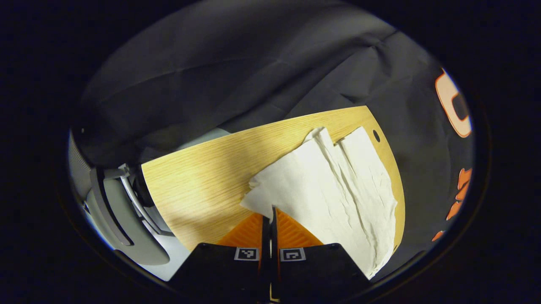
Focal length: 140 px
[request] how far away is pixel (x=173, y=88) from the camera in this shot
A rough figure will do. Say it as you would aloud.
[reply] twenty-nine centimetres
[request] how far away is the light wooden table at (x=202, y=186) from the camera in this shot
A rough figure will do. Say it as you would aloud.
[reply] fourteen centimetres
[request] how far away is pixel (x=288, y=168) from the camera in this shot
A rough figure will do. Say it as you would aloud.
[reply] nineteen centimetres
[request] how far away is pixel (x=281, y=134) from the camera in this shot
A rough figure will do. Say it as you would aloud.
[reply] twenty-one centimetres
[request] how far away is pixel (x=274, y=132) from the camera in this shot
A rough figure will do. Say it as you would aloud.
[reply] twenty-one centimetres
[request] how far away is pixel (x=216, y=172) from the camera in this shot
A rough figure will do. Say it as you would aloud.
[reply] fifteen centimetres
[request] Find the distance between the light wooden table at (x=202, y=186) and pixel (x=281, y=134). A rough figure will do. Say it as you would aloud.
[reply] fourteen centimetres
